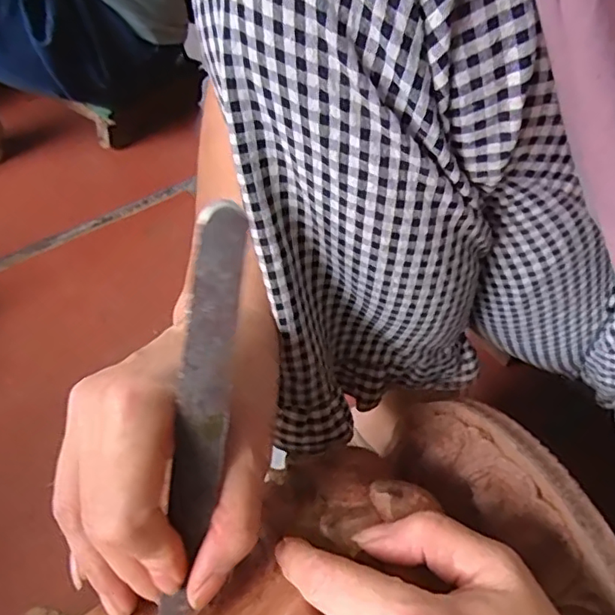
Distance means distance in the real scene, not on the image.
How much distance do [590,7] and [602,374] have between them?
0.924 ft

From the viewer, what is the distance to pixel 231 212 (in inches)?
7.96

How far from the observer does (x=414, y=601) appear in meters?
0.198

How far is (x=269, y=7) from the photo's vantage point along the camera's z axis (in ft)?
0.574

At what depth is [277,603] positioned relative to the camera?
0.245 m

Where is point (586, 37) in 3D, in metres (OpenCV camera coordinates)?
(0.084, -0.082, 0.176)

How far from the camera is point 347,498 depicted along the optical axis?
0.270 metres

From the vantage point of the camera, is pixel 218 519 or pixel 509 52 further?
pixel 218 519

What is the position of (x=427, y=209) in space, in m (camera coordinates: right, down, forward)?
(0.045, -0.037, 0.220)

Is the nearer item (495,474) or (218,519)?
(218,519)

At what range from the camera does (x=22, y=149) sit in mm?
777

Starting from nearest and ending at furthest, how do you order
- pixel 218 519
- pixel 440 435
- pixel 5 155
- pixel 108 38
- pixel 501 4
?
pixel 501 4 → pixel 218 519 → pixel 440 435 → pixel 108 38 → pixel 5 155

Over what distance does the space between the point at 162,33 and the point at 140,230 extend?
22.6 cm

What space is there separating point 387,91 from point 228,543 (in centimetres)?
16.9

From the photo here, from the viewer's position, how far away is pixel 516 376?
0.568 metres

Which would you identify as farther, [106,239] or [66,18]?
[106,239]

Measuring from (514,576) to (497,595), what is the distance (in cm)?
1.1

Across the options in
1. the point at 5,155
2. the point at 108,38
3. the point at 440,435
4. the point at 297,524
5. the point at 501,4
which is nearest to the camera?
the point at 501,4

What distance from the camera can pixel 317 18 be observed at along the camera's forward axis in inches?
6.74

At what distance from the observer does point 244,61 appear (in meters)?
0.194

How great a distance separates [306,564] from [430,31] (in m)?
0.191

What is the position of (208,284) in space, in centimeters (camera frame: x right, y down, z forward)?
(-3.5, -0.8, 20.5)

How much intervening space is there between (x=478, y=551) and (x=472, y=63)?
174 mm
